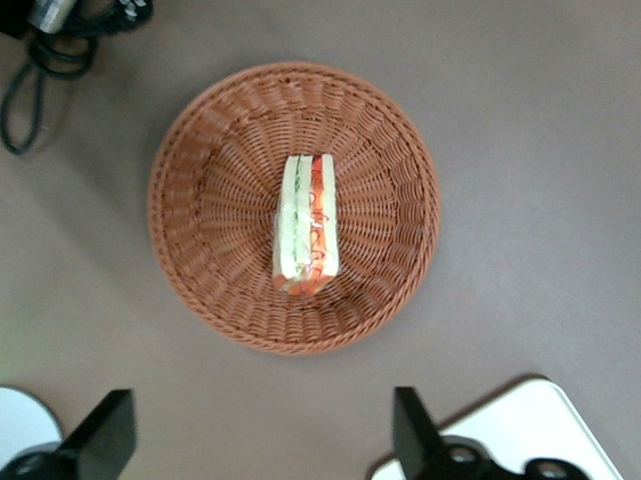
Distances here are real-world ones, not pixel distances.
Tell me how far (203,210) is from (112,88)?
16.7 cm

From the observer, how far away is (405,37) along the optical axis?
0.46 metres

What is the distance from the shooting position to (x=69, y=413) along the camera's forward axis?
1.815 feet

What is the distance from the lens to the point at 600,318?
1.642 feet

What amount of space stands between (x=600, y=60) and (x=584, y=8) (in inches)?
2.15

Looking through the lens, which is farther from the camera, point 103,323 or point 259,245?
point 103,323

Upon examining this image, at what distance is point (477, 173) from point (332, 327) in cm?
22.9

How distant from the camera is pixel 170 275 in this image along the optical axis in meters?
0.46

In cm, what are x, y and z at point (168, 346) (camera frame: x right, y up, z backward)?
(-18.5, -12.9, -53.2)

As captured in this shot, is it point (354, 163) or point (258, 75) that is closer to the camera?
point (258, 75)

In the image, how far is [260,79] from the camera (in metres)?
0.42

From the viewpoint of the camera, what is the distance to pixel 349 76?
0.42 metres

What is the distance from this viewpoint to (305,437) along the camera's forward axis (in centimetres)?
54.3

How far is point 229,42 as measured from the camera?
0.47 m

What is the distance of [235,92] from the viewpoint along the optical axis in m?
0.43

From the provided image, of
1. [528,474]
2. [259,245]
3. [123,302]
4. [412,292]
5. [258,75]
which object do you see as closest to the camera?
[528,474]

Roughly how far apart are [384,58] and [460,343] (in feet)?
1.08

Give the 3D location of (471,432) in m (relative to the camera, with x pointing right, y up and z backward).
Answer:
(0.182, -0.233, -0.528)

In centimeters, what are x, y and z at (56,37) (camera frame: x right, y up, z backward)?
(-27.9, 21.4, -46.7)

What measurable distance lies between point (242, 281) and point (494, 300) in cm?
28.8

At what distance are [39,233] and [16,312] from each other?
4.20 inches

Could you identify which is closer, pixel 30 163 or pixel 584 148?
pixel 584 148

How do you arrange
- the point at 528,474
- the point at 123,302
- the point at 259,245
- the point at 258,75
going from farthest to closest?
1. the point at 123,302
2. the point at 259,245
3. the point at 258,75
4. the point at 528,474
